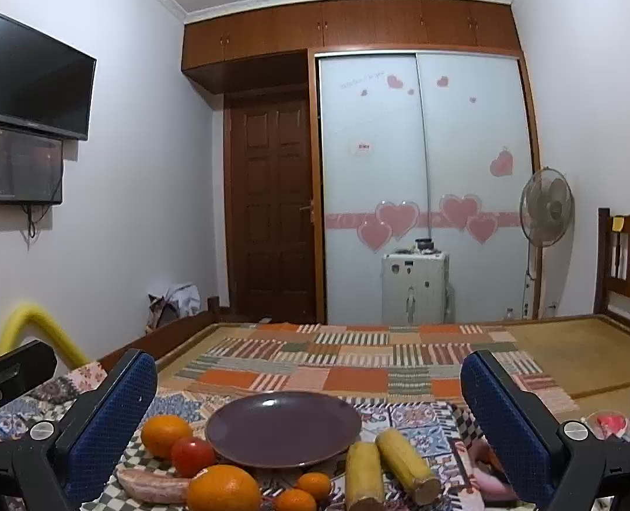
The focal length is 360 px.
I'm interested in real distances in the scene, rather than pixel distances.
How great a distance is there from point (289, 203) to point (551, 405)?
101.22 inches

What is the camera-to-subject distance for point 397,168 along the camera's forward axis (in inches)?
89.39

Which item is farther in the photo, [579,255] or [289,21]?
[289,21]

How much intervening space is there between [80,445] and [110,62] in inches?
86.36

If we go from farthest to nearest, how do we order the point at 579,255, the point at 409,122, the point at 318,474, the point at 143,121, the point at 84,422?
the point at 409,122
the point at 143,121
the point at 579,255
the point at 318,474
the point at 84,422

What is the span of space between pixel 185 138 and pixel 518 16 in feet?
8.911

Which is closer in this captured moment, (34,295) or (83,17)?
(34,295)

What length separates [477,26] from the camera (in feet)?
6.658

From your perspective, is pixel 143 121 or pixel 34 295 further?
pixel 143 121

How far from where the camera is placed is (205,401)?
528 mm

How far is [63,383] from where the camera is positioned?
0.687 metres

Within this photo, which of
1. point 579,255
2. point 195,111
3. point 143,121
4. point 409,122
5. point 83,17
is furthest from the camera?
point 195,111

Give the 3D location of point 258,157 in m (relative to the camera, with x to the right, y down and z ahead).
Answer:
(-0.486, -0.849, 3.028)

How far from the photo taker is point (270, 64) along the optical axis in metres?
2.466

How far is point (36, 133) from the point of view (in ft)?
3.565

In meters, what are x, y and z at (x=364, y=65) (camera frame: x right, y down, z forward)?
(0.350, -1.314, 2.238)

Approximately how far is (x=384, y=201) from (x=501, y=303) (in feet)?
3.462

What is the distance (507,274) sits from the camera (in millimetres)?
2171

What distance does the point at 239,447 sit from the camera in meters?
0.379

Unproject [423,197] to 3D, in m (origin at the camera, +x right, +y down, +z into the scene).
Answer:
(0.702, -0.374, 2.252)

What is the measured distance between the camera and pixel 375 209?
232.4 centimetres

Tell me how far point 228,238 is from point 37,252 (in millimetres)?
1970

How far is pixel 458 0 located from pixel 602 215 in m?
1.861
